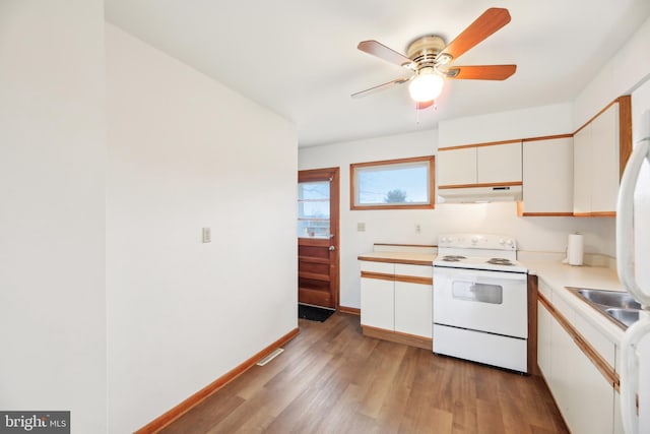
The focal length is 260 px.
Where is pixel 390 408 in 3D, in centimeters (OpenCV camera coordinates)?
(47, 136, 185)

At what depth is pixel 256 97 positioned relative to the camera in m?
2.32

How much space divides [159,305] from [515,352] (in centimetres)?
280

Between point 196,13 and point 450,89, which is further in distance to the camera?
point 450,89

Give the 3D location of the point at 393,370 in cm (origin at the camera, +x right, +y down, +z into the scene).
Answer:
(61, 136, 230)

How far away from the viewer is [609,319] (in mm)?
1146

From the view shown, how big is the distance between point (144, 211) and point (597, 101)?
10.7 ft

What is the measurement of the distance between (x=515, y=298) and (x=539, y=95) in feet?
5.81

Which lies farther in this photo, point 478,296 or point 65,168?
point 478,296

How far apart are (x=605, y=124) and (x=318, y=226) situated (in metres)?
3.05

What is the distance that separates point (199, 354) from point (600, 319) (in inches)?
92.5

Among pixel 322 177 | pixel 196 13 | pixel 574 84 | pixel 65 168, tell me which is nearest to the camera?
pixel 65 168

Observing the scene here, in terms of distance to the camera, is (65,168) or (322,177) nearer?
(65,168)

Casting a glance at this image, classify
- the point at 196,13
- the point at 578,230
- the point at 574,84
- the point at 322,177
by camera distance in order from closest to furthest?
the point at 196,13 → the point at 574,84 → the point at 578,230 → the point at 322,177

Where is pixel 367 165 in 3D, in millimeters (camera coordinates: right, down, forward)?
(580, -713, 3574)

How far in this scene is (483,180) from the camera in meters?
2.64

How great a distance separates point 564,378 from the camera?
159 centimetres

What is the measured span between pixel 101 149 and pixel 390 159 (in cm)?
304

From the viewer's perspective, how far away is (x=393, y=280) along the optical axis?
2818mm

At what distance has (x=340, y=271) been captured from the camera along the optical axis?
3.75m

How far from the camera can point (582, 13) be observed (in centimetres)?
133

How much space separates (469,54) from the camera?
5.53 feet

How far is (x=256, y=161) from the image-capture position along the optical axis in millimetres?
2453
